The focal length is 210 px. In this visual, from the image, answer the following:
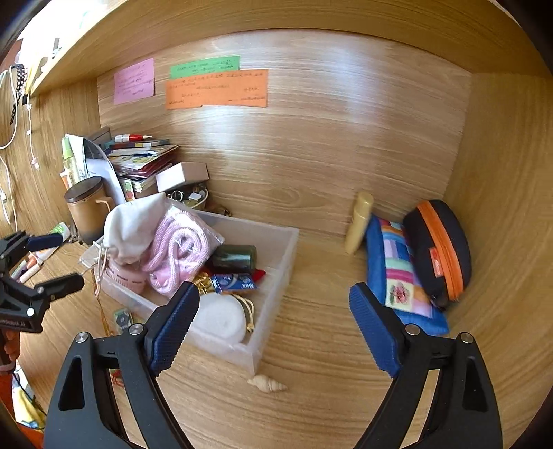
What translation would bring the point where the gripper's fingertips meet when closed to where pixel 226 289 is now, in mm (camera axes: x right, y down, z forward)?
(-54, 31, 102)

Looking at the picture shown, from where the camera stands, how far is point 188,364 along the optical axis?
7.37 inches

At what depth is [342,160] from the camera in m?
0.311

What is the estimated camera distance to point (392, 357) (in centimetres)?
5.7

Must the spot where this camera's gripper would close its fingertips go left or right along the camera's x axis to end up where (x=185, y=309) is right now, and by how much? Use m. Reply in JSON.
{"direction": "left", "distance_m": 0.042}

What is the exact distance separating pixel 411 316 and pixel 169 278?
0.949ft

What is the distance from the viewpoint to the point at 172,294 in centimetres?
23.9

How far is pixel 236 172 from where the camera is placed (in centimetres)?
37.4

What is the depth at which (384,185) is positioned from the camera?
309 mm

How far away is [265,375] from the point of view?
18.6cm

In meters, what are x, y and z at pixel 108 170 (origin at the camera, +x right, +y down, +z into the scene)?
(-0.299, -0.106, 0.291)

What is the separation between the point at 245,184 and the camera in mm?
382

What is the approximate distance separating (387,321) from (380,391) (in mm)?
182

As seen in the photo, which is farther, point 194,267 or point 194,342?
point 194,267

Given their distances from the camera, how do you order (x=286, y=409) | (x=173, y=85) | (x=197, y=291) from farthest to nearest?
(x=173, y=85)
(x=286, y=409)
(x=197, y=291)

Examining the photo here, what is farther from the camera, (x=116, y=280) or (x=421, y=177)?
(x=421, y=177)

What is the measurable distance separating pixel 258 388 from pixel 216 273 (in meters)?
0.155

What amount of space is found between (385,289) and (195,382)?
23.0cm

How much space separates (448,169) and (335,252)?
24.5 centimetres

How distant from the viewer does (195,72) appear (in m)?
0.279

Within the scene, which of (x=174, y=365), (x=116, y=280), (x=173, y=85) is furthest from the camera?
(x=173, y=85)

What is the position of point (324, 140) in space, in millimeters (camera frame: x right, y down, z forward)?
(78, -137, 302)

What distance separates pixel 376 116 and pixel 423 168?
112 millimetres

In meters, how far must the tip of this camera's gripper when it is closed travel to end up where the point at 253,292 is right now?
0.154

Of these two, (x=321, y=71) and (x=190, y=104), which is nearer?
(x=321, y=71)

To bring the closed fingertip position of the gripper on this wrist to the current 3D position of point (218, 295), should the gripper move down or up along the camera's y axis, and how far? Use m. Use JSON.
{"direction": "down", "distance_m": 0.038}

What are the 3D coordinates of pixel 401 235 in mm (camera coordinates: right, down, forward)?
(191, 9, 278)
